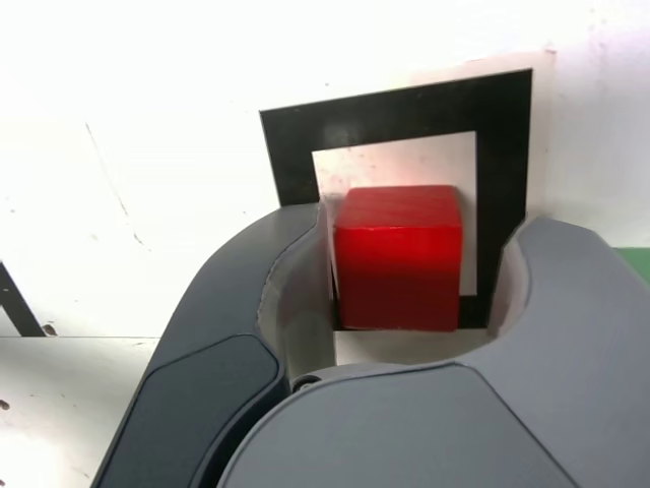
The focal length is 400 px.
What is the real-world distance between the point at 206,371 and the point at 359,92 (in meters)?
0.11

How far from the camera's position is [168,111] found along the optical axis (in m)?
0.16

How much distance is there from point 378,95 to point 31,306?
230 millimetres

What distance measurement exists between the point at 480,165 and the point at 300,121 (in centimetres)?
7.1

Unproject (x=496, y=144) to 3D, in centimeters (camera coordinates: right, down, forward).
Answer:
(6.3, -3.6, 14.4)

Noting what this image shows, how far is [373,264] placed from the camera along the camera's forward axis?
0.13 meters

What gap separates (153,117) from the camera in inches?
6.49

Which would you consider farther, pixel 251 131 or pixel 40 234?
pixel 40 234

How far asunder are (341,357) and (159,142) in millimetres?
133

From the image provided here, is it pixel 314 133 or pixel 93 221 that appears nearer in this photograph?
pixel 314 133

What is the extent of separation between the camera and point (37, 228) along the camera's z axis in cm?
20.5

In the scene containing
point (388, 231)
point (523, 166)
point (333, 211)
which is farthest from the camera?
point (333, 211)

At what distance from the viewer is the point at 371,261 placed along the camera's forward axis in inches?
5.01

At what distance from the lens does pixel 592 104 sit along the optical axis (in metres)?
0.13

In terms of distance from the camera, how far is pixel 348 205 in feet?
0.47

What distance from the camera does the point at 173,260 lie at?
19.6 cm

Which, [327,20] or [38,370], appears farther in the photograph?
[38,370]

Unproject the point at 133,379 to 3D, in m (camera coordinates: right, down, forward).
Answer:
(-0.117, 0.084, 0.245)

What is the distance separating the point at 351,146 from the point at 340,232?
4.5 centimetres

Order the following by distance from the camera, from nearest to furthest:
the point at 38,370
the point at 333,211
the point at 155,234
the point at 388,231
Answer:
the point at 388,231 < the point at 333,211 < the point at 155,234 < the point at 38,370

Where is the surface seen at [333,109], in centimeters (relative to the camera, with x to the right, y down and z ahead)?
(0.4, -5.1, 14.9)

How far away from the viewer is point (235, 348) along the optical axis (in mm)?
74

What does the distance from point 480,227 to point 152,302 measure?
16.8 centimetres
